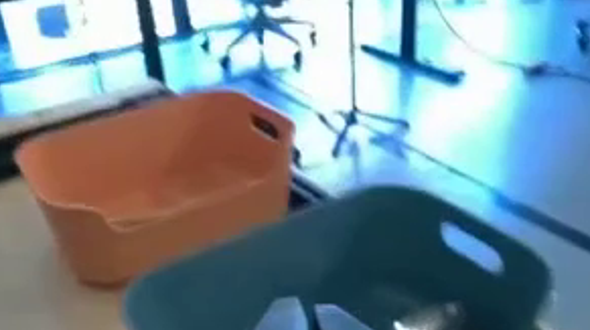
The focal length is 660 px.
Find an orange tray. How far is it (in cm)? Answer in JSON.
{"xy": [155, 181], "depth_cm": 60.4}
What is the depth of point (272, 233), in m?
0.40
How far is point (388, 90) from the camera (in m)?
3.12
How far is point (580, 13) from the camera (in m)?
3.79
